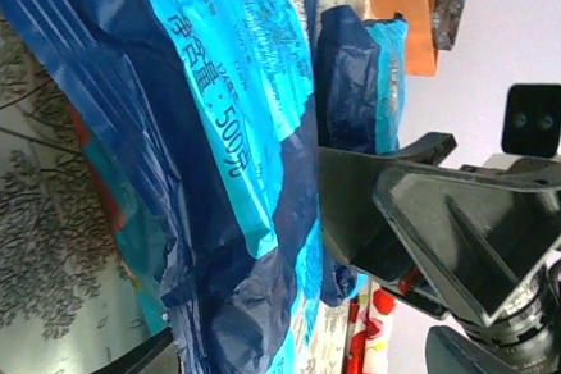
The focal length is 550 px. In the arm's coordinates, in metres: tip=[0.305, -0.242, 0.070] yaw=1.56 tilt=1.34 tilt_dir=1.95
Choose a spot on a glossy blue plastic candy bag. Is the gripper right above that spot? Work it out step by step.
Glossy blue plastic candy bag: pixel (163, 30)
Where the gripper would land: (259, 322)
Offset right in the picture ≈ -0.016 m
Offset up in the picture ≈ 0.077 m
Picture right, in the arm's axes = (cos(yaw), sin(yaw)) = (cos(1.56), sin(1.56)) = (0.011, 1.000)
Picture up, in the arm's axes = (-sin(yaw), cos(yaw)) = (-1.000, 0.011)
Move = offset right · picture right + offset up · picture up = -0.016 · (0.011, 1.000) + 0.077 · (-1.000, 0.011) = (-0.077, -0.015) m
Target = tip + move = (0.305, -0.242) + (-0.077, -0.015) = (0.228, -0.257) m
Length of the move = √((-0.077)² + (-0.015)²) = 0.078 m
Lined up (within 0.02 m)? 0.078 ≥ 0.02, so no
